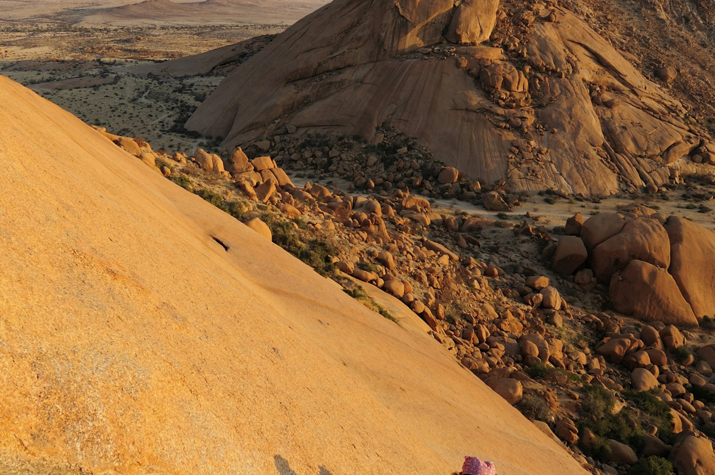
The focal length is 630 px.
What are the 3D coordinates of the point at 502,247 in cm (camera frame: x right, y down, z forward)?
(469, 35, 2133)

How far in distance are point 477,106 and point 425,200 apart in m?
9.11

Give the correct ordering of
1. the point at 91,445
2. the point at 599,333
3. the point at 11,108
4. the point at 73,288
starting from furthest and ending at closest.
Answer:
the point at 599,333 > the point at 11,108 > the point at 73,288 > the point at 91,445

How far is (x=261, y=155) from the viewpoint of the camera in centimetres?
2732

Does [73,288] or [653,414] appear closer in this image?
[73,288]

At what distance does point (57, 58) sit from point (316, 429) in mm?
67889

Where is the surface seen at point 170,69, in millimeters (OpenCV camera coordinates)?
(-15062, -13447, 49007)

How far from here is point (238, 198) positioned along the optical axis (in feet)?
51.3

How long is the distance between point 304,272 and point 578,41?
1163 inches

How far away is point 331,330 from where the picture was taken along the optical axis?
28.8 ft

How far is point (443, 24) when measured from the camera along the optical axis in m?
32.8

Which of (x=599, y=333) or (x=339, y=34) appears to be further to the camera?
(x=339, y=34)

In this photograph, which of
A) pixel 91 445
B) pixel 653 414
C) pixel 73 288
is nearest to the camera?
pixel 91 445

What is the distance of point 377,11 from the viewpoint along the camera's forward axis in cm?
3303

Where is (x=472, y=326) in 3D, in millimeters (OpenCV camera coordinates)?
(2635, 2104, 15089)

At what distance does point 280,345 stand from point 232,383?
1289 millimetres

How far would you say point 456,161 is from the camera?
95.7ft

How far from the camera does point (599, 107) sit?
3271cm

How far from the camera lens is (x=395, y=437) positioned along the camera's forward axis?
6.63 meters

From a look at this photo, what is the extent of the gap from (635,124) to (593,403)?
22803mm

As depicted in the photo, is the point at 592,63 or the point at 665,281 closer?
the point at 665,281

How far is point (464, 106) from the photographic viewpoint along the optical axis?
1191 inches

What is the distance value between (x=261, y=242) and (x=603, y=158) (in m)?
24.4
